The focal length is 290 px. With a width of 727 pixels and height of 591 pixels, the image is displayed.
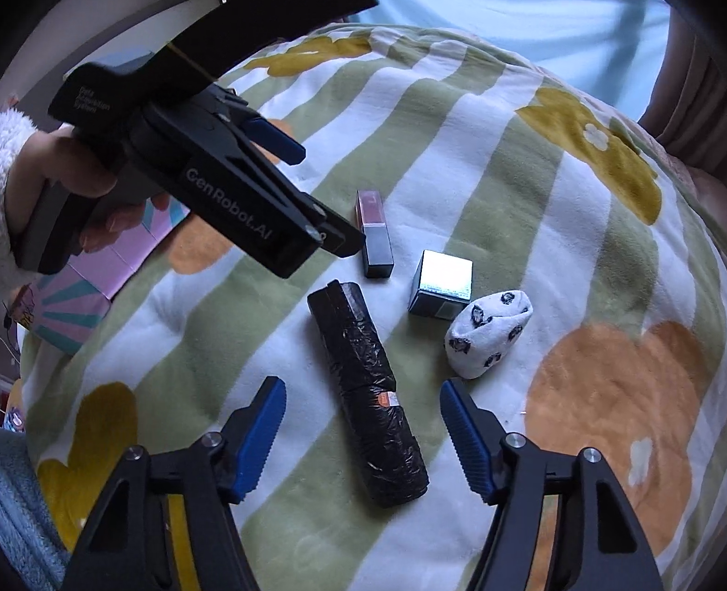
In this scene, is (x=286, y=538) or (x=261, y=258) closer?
(x=261, y=258)

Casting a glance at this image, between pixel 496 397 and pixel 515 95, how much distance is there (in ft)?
1.424

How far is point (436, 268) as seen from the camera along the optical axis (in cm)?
18.9

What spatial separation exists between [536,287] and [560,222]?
0.079 m

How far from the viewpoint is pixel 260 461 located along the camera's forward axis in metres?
0.079

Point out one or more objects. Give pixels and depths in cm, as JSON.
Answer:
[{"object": "black roll", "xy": [368, 390], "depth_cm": 16.1}, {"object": "blanket", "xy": [500, 146], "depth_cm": 25.0}]

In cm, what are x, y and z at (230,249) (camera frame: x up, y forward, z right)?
(4.3, 23.7, -12.1)

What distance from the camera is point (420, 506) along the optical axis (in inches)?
5.57

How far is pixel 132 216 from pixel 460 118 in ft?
1.070

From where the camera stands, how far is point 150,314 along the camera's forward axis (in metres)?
0.213

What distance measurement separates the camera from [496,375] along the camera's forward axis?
0.182 m

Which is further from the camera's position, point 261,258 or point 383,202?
point 383,202

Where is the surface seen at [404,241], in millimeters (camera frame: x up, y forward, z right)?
(45, 236, 34)

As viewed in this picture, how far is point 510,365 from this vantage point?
185mm

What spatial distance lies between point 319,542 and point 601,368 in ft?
0.813

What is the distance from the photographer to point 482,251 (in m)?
0.223

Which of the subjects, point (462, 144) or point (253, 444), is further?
point (462, 144)

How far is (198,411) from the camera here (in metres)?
0.174
